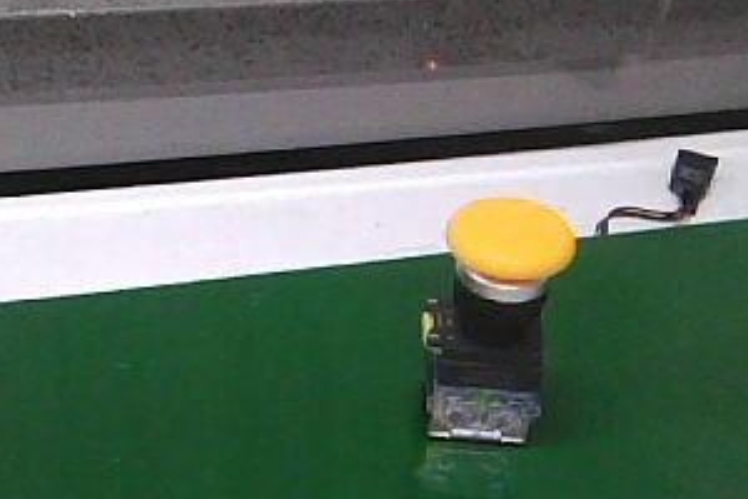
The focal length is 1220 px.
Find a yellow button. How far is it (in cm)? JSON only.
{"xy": [514, 240], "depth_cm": 35.9}
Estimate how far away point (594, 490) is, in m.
0.387
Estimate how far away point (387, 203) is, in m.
0.626
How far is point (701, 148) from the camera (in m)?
0.680
